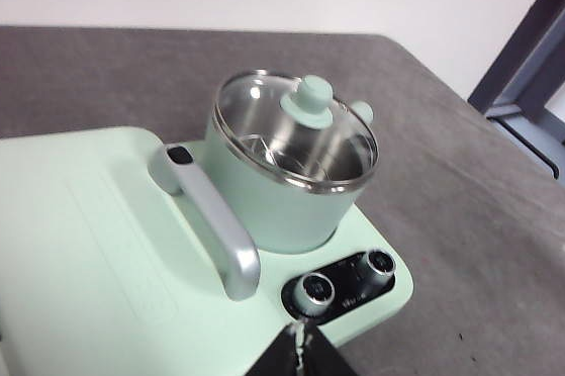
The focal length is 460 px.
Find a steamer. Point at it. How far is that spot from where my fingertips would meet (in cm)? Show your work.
Where the fingertips would meet: at (303, 339), depth ≈ 12.3 cm
Steamer: at (283, 197), depth ≈ 37.3 cm
Forward = object depth - fingertip depth = 37.3 - 12.3 = 25.0 cm
Right of the fingertips ≈ -1.4 cm
Down from the fingertips ≈ -5.5 cm
Total distance = √(forward² + right² + down²) = √(25.0² + (-1.4)² + (-5.5)²) = 25.6 cm
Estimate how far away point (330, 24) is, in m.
0.943
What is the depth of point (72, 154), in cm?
37.1
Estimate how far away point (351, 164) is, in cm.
43.5
